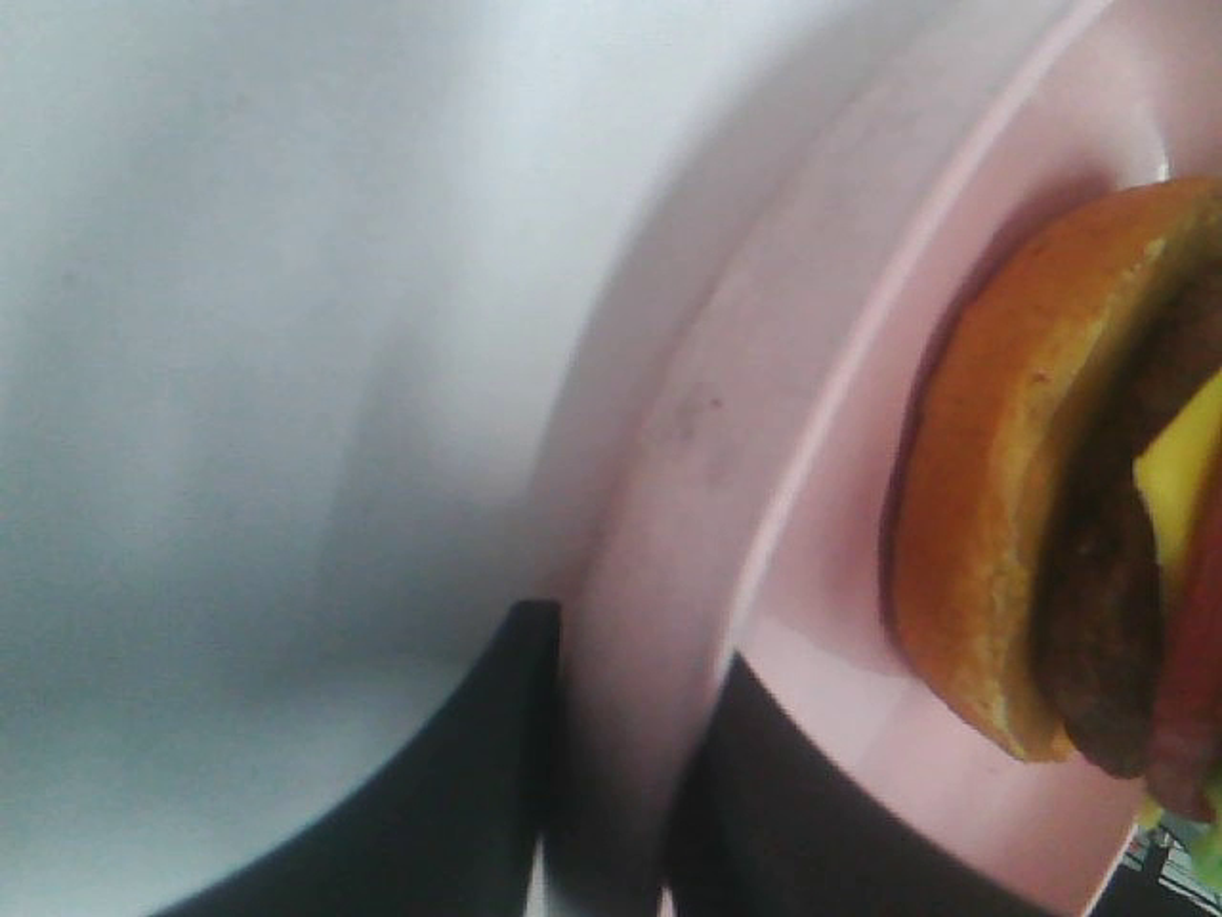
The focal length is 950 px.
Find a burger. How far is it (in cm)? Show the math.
Pixel: (1054, 577)
Opposite edges: (1053, 220), (1053, 759)
Size in the image = 759 − 220 = 539 px
Actual size ≈ 8.2 cm
Depth = focal length × actual size / size in the image = 950 × 8.2 / 539 = 14.5 cm
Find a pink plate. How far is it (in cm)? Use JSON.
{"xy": [1138, 77], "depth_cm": 14.2}
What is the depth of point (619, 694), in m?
0.089
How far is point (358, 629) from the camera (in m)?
0.108
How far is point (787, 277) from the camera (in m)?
0.091
